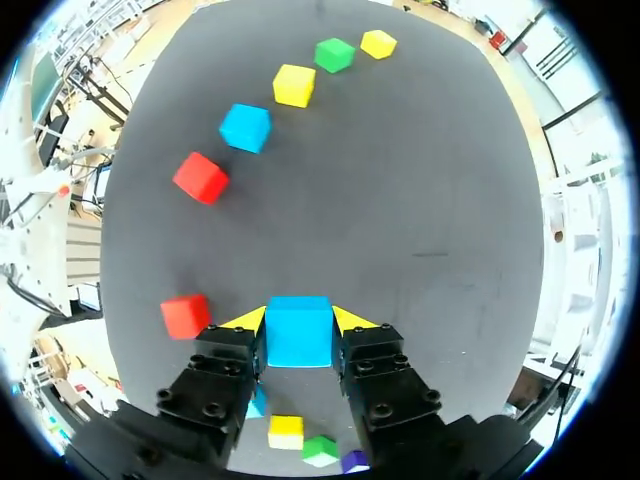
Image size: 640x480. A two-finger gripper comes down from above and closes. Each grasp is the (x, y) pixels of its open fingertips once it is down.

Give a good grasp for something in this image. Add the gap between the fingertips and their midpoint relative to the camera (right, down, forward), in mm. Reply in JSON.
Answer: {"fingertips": [[173, 176], [238, 200]], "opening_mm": 74, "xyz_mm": [-89, -39, 164]}

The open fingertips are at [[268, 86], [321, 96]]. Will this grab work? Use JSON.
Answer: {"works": true}

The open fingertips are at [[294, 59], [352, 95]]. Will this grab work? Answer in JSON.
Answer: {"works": false, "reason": "misses"}

